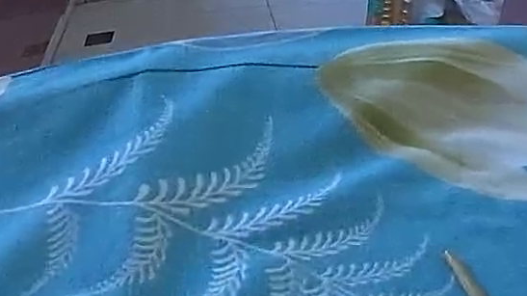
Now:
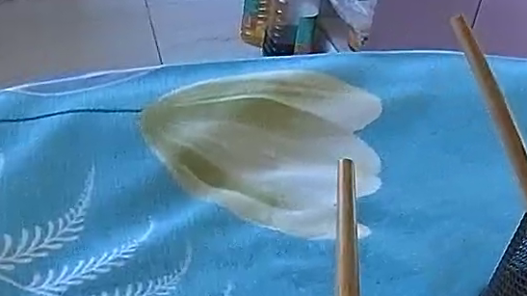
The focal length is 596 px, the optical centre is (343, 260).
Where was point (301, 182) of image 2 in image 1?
[484, 144]
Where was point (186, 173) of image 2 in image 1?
[369, 128]
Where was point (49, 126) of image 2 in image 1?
[220, 77]
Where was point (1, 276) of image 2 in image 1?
[174, 219]
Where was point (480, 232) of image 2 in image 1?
out of view
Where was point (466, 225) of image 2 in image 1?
out of view
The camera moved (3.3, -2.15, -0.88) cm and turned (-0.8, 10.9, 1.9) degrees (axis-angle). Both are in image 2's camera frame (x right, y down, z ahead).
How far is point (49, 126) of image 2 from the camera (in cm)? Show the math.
In image 1: (220, 77)
Lens distortion: too large to triangulate
Estimated depth ~ 26.0 cm
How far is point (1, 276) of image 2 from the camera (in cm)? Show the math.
In image 1: (174, 219)
Lens distortion: too large to triangulate
Estimated depth ~ 20.8 cm
